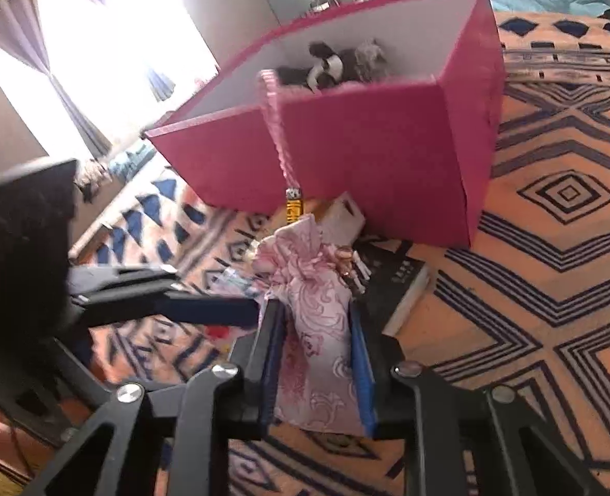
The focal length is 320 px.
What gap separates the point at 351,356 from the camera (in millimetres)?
110

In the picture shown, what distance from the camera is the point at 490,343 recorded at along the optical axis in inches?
5.14

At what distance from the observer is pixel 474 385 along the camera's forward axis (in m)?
0.123

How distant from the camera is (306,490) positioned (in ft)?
0.404

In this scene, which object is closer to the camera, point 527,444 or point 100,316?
point 527,444

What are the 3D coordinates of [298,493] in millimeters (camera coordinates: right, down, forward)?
(-4, 122, 123)

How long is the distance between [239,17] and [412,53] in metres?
2.685

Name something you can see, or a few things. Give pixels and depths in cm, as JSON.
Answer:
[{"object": "patterned orange blanket", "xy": [559, 267], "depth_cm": 12.9}, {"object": "dark book", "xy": [394, 282], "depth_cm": 15.9}, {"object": "small pink-and-white drawstring pouch", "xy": [314, 334], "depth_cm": 11.3}]

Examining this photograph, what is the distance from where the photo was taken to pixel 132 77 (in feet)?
6.597

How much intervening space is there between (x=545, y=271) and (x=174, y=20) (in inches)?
112.57

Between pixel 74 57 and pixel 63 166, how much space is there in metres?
2.582

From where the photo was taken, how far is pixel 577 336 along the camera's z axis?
10.6 cm

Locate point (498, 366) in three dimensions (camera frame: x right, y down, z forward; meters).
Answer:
(0.090, 0.057, 0.122)

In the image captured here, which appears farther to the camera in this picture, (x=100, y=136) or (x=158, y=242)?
(x=100, y=136)

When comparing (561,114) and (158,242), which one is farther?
(158,242)

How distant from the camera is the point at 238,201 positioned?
0.285m

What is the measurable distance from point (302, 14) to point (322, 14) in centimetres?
264.2

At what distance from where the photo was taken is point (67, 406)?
0.131m
